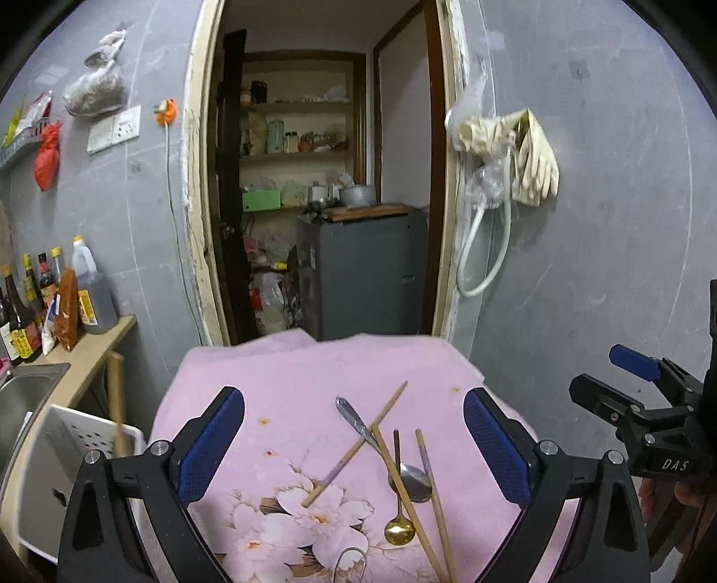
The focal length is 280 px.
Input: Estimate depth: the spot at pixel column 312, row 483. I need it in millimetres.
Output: 242 mm
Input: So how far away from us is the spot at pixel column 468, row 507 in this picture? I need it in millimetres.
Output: 207 mm
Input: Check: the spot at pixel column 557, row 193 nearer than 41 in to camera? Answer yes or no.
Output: Yes
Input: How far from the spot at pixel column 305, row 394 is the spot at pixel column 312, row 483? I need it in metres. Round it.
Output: 0.13 m
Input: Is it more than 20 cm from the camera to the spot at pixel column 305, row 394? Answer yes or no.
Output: Yes
